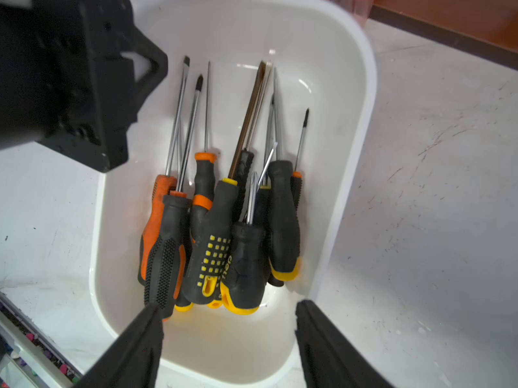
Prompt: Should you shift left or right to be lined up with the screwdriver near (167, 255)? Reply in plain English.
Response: I'd say left.

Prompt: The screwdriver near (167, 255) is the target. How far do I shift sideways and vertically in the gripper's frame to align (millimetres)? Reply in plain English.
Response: Go 51 millimetres to the left and 36 millimetres down.

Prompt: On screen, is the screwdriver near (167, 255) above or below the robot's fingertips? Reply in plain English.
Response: In the photo, the screwdriver near (167, 255) is above the robot's fingertips.

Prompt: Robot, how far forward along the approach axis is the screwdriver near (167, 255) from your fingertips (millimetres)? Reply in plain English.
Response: 75 millimetres along the approach axis.

